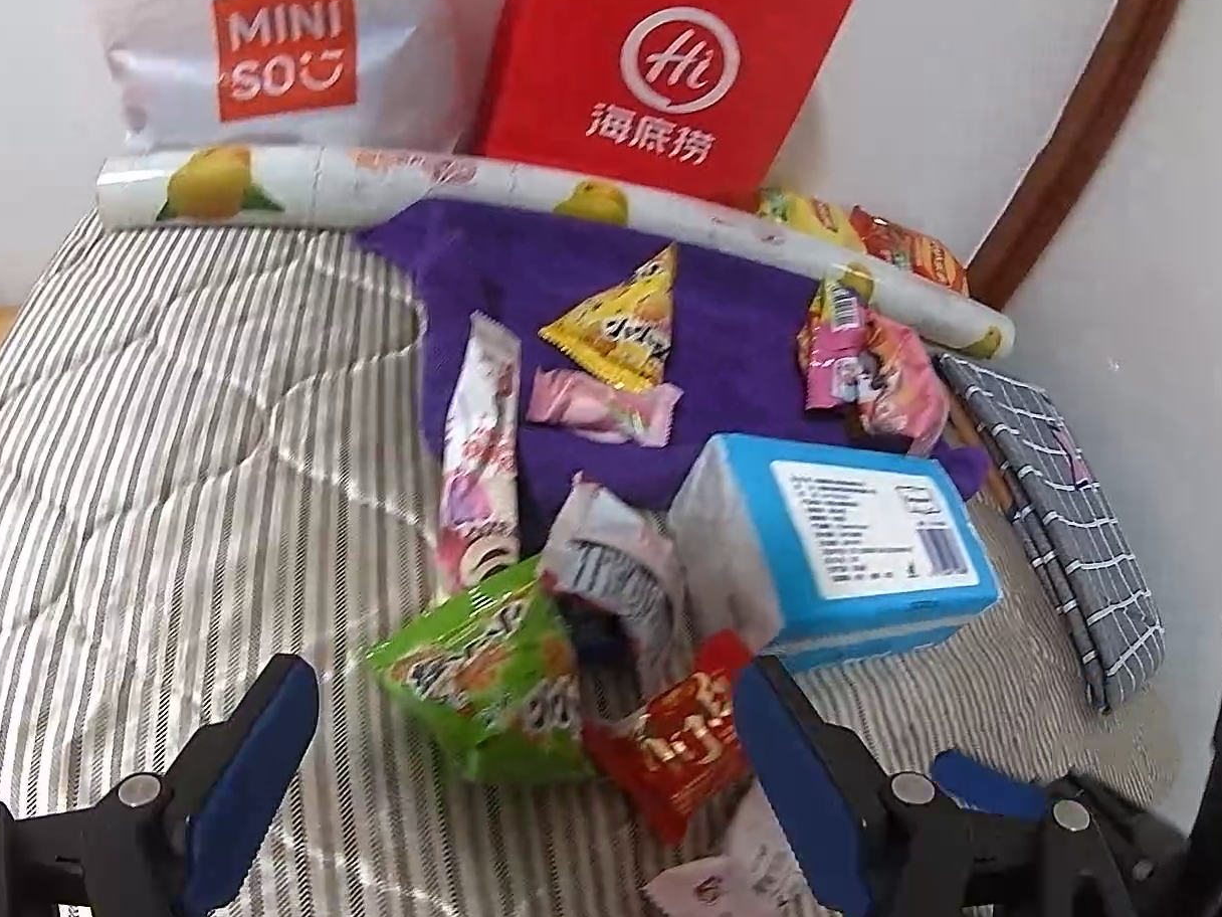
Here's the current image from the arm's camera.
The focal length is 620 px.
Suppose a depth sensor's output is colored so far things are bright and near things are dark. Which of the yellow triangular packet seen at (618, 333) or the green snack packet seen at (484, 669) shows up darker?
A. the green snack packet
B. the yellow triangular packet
A
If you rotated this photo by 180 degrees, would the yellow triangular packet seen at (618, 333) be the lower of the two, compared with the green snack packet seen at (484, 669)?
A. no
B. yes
B
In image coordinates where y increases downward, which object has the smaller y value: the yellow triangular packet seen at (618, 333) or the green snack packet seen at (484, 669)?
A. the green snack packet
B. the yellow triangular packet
B
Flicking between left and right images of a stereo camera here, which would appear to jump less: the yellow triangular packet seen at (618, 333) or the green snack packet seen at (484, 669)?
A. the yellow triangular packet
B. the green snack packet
A
